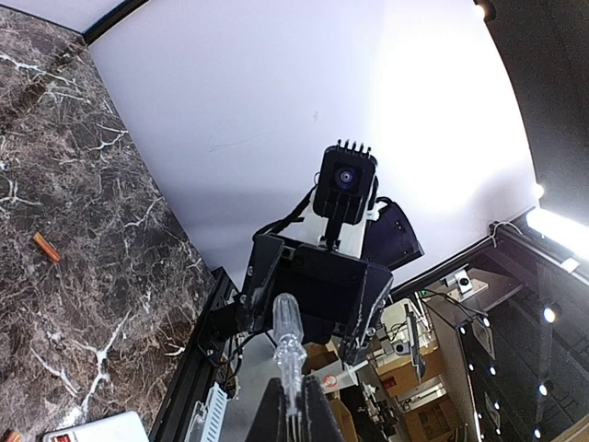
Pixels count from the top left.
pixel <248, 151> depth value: 73.1 cm
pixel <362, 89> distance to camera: 68.8 cm
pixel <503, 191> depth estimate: 74.1 cm
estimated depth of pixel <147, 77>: 68.1 cm
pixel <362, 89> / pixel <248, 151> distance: 30.7 cm
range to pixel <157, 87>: 68.8 cm
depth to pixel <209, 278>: 70.5 cm
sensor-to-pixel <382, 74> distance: 67.5 cm
